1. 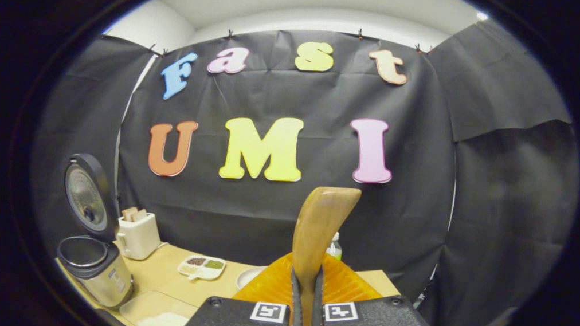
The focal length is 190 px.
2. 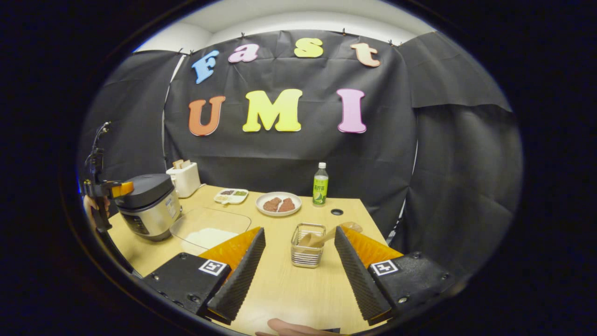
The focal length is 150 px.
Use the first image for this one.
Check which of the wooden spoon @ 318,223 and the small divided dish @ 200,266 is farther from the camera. The small divided dish, by depth.
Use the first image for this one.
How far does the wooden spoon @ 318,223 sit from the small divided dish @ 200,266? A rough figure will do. Roughly 0.65 m.
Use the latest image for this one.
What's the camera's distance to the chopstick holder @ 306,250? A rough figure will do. Maybe 0.30 m.
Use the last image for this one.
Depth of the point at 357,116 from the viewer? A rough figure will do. Maybe 0.75 m.
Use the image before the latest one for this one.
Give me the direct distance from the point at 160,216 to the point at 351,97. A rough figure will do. My estimate is 1.15 m.
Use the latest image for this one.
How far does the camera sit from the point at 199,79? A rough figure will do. Roughly 0.74 m from the viewpoint.
